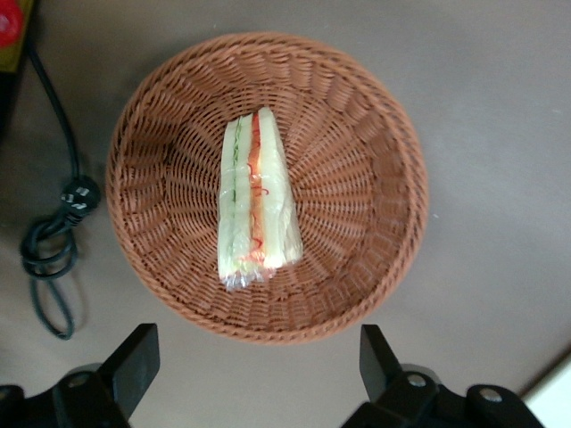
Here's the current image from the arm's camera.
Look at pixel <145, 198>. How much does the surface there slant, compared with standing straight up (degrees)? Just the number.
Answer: 31
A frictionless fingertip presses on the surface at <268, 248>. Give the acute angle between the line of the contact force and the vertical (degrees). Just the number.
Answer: 38
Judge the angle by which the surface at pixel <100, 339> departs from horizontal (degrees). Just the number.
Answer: 0
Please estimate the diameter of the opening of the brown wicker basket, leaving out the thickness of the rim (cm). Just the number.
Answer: 27.2
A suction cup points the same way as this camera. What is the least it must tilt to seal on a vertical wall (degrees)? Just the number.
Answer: 71
